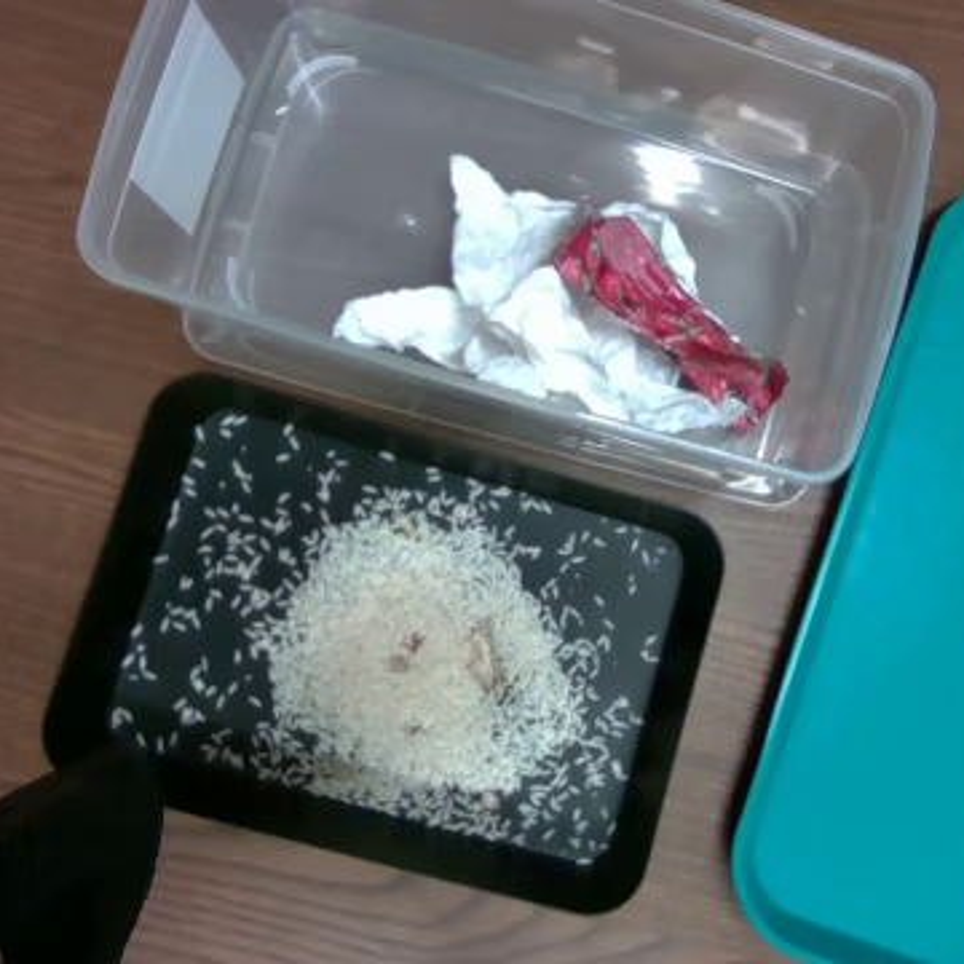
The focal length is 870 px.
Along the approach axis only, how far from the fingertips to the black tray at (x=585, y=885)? 219 mm
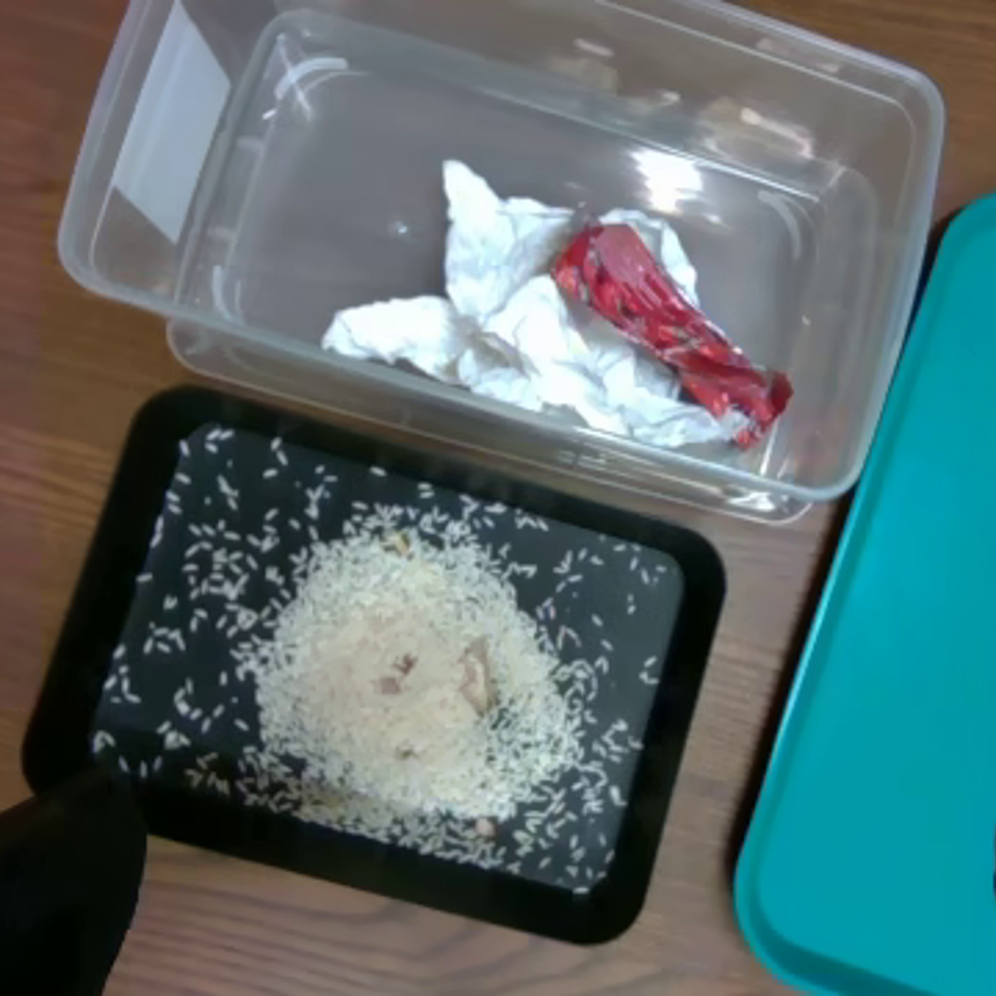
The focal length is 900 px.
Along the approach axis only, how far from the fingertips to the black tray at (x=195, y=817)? 231 mm
